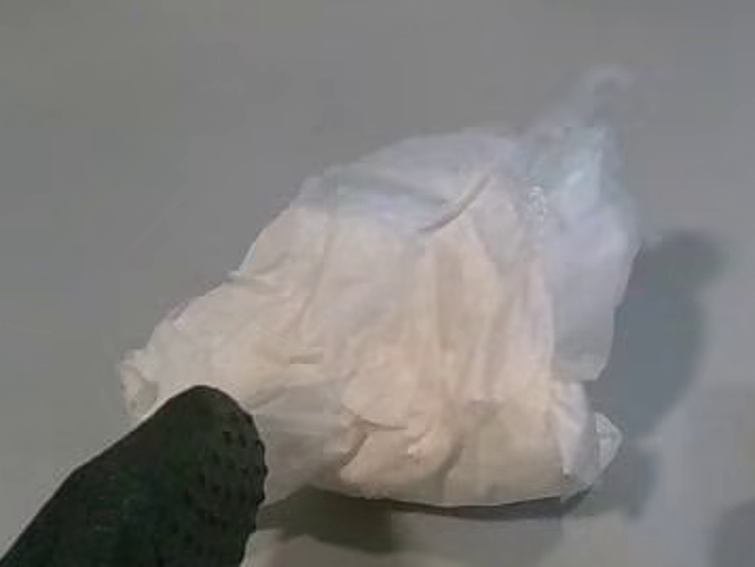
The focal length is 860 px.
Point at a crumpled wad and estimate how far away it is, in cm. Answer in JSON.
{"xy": [415, 341], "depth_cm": 10.8}
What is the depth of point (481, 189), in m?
0.11
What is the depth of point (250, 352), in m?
0.11
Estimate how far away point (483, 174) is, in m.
0.12
